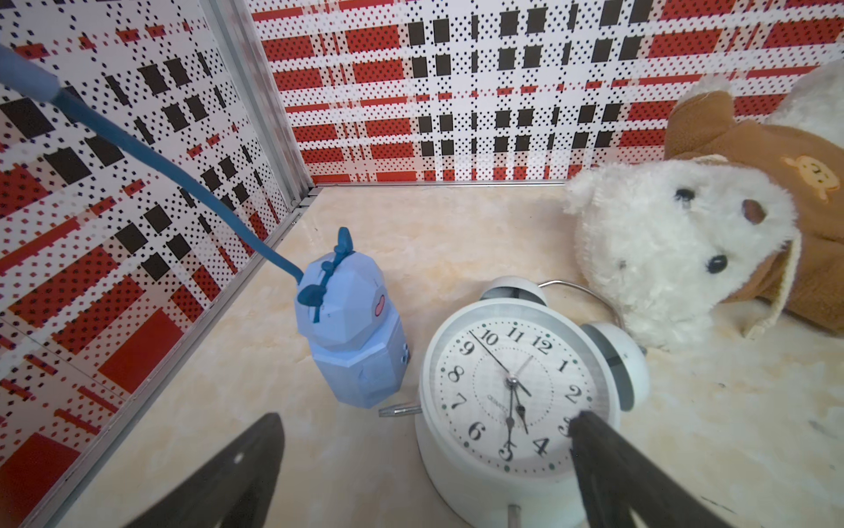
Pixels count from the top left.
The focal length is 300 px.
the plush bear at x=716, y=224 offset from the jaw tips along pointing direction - 107mm
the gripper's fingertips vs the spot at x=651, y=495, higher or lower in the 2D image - higher
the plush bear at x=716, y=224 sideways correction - right: 176mm
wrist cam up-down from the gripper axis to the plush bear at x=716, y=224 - up: 26mm
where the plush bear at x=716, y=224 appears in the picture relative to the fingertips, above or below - above
